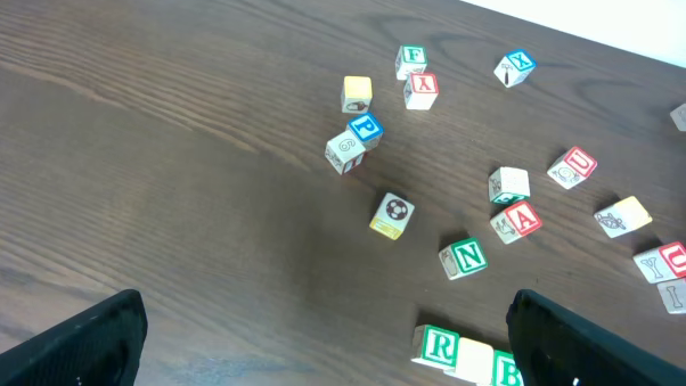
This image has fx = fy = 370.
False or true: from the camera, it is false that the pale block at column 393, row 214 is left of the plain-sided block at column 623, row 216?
false
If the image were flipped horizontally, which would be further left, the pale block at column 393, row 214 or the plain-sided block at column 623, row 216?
the plain-sided block
